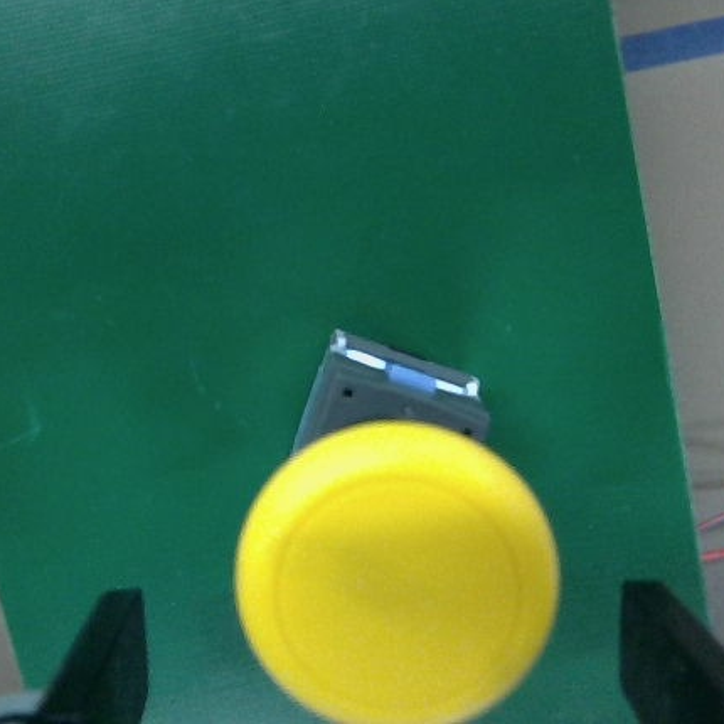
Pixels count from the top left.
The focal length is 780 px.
In your own frame, how far and which ways do you need to move to touch the yellow button (centimetres)? A rough figure will do. Return JSON. Use signs: + is left and down and forward.
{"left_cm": 0, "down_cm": -2, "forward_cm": -3}
